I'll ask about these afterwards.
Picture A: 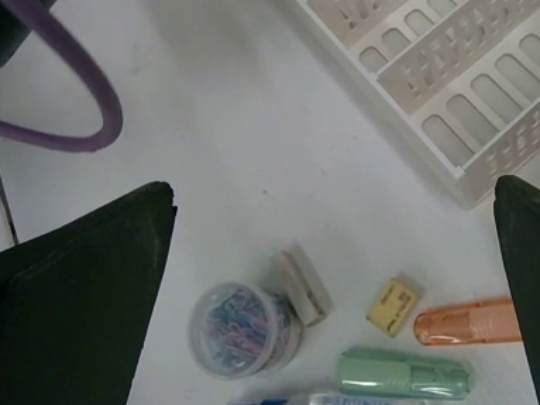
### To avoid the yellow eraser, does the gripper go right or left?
left

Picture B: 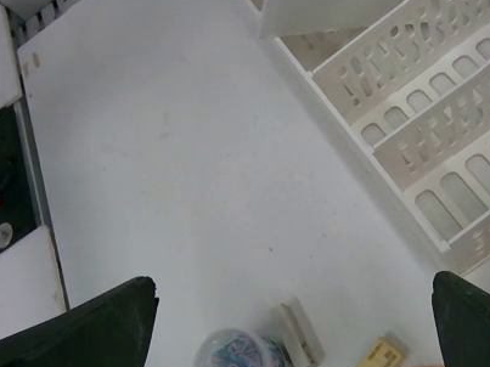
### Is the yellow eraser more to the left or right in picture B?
right

